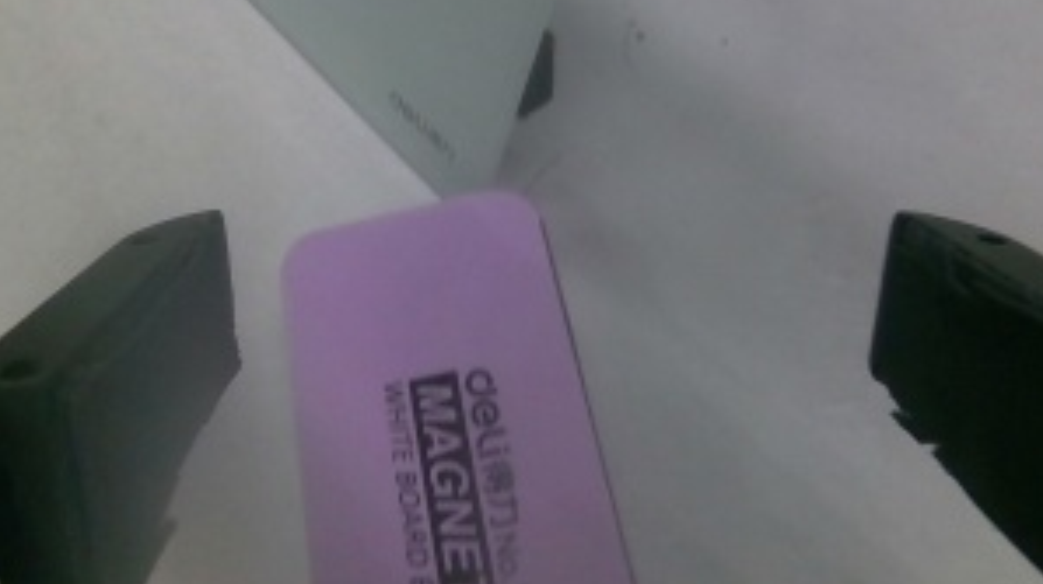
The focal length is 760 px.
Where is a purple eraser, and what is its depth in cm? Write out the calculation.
Position in the image: (463, 526)
Edge pixels: (298, 430), (587, 402)
Size in pixels = √((587 − 298)² + (430 − 402)²) = 290 px
Actual size ≈ 4.9 cm
Depth = focal length × actual size / size in pixels = 760 × 4.9 / 290 = 12.8 cm
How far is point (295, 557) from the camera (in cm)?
14.5
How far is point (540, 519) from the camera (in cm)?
12.0
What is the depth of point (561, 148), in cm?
18.0
